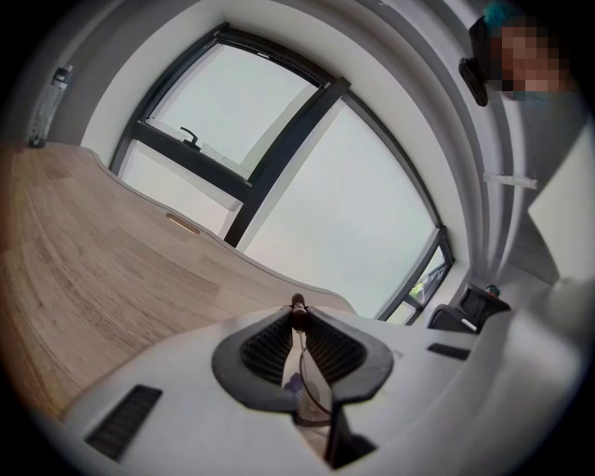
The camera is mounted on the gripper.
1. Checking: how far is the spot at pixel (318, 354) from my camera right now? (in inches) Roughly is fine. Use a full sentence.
The distance between the lens and the spot at pixel (318, 354) is 3in.
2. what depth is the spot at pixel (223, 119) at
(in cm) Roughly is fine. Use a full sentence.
The spot at pixel (223, 119) is at a depth of 57cm.
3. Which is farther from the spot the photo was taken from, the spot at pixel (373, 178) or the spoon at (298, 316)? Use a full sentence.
Between the spoon at (298, 316) and the spot at pixel (373, 178), the one that lies farther from the camera is the spot at pixel (373, 178).
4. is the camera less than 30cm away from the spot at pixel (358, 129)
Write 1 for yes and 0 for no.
0
